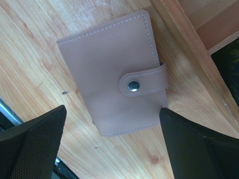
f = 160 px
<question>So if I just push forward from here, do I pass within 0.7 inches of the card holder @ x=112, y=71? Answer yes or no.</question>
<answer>no</answer>
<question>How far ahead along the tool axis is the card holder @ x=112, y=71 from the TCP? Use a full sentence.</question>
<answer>Along the tool axis, the card holder @ x=112, y=71 sits beyond the tool tip by 1.5 centimeters.</answer>
